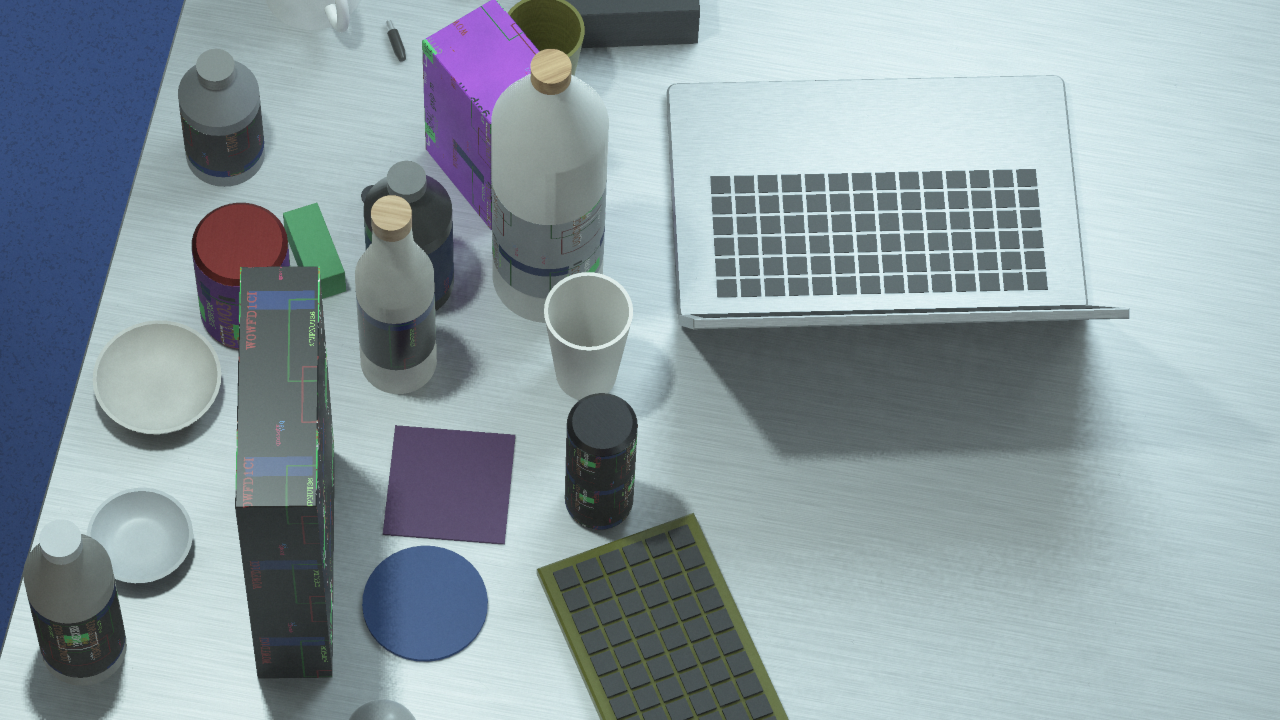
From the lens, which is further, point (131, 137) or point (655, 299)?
point (131, 137)

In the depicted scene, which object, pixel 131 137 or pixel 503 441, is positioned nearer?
pixel 503 441

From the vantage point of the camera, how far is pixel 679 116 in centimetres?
338.4

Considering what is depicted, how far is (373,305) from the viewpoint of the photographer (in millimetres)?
3153

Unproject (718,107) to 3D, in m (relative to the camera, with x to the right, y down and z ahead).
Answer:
(0.064, -0.205, 3.389)

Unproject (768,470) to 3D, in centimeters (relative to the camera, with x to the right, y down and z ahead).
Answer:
(10.0, 8.6, 324.8)

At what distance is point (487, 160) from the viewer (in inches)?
128.05

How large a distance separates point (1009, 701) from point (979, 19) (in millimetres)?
612

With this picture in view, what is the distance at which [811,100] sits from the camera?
3.395m

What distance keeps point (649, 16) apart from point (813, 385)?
0.342m

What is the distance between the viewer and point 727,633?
3163 millimetres

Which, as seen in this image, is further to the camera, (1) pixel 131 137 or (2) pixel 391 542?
(1) pixel 131 137

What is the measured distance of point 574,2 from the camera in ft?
11.112

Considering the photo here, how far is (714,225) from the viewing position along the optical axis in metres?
3.336

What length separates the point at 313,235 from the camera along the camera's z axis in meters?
3.299

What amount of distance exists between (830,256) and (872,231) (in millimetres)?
41

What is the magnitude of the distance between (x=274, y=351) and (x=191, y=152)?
42.0 cm
